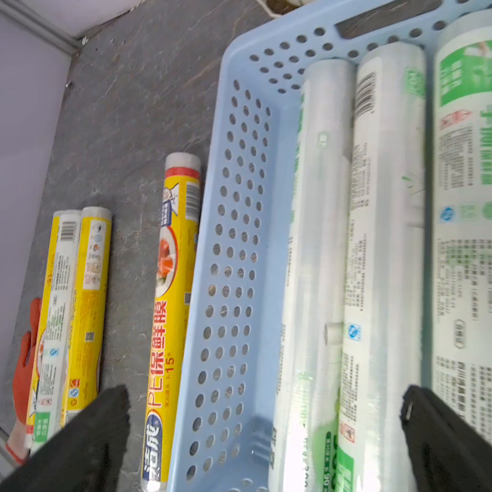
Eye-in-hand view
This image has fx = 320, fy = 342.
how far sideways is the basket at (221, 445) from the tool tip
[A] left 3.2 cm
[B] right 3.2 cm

A

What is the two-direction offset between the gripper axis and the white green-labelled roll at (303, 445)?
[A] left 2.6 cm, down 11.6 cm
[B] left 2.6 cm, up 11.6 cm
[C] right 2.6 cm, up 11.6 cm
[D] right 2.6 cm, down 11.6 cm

D

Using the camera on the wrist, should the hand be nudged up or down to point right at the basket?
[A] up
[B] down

B

